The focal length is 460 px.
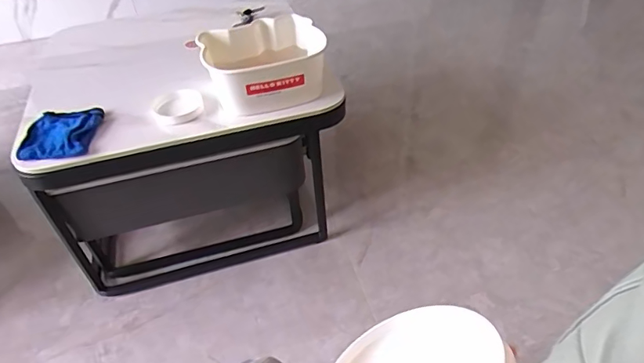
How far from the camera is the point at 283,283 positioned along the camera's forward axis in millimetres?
1179

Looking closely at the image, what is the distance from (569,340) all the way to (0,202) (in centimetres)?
172.4

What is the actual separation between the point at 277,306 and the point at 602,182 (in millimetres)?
1067

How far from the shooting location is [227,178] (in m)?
1.065

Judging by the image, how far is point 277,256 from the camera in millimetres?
1229

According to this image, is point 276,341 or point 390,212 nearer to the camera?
point 276,341

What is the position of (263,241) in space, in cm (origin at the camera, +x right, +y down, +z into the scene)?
(-15.8, 16.4, 125.4)

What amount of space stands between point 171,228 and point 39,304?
0.355m

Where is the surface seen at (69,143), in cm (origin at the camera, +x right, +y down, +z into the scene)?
(-49.2, -7.3, 90.8)

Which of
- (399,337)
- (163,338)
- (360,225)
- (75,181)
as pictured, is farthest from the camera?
(360,225)

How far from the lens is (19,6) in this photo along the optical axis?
2.042 m

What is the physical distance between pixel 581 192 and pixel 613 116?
280 millimetres

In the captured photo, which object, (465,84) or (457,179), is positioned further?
(465,84)

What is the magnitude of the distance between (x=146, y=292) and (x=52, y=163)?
0.402 m

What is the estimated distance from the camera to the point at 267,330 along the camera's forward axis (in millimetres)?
1118

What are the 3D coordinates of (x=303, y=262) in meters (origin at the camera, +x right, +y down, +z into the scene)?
(-0.048, 0.213, 1.217)

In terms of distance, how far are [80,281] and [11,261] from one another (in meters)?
0.233

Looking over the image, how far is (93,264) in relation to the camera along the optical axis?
3.753 ft

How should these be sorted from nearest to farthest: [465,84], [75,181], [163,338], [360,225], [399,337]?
[399,337] → [75,181] → [163,338] → [360,225] → [465,84]

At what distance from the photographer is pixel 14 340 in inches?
42.15

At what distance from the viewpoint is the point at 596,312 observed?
1.312 feet

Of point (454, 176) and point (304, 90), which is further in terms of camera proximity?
point (454, 176)

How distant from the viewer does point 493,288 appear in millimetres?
1138
